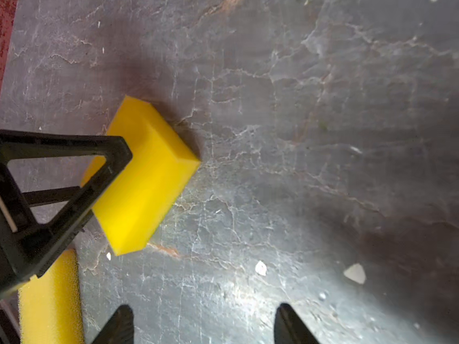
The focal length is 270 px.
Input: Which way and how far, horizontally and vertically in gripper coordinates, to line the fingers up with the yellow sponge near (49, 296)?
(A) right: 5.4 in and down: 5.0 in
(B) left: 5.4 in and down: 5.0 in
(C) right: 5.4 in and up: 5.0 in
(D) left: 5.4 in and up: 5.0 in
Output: (B) left: 5.4 in and down: 5.0 in
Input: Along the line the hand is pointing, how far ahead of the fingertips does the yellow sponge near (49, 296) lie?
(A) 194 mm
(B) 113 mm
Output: (B) 113 mm
